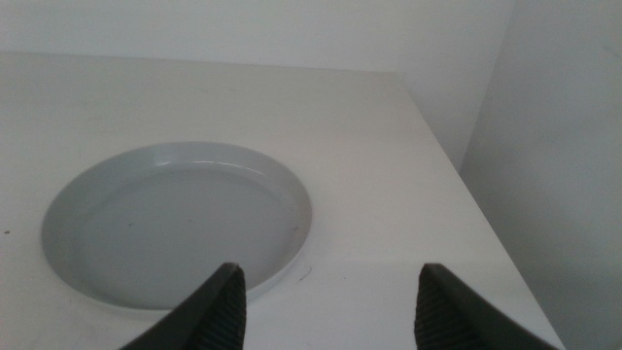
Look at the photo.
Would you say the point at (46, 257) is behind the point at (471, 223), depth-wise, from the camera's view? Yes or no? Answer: no
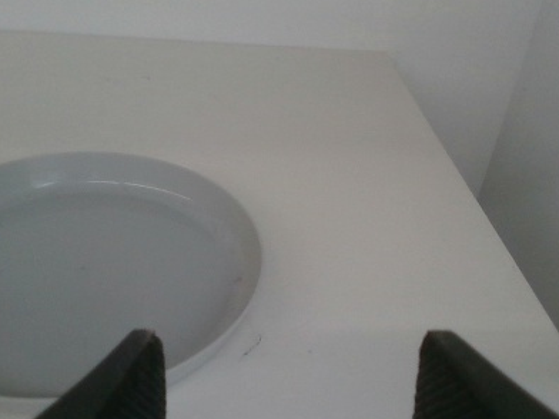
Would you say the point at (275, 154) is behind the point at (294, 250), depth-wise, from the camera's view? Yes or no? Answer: yes
